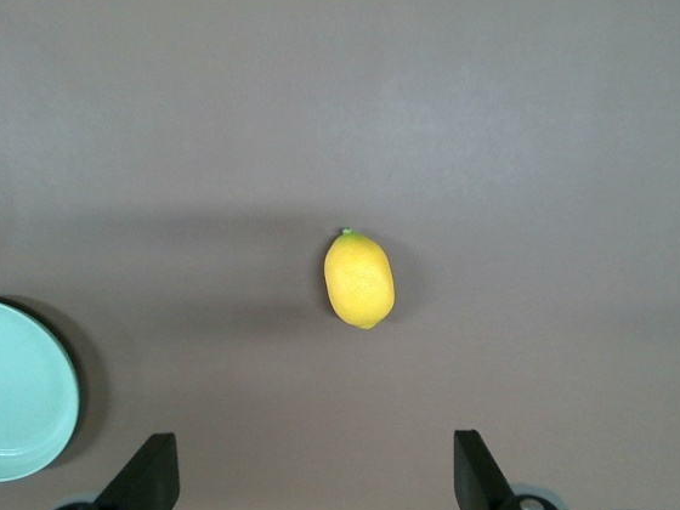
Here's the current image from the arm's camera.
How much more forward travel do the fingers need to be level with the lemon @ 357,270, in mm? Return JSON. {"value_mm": 254}
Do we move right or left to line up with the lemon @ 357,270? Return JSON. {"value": "right"}
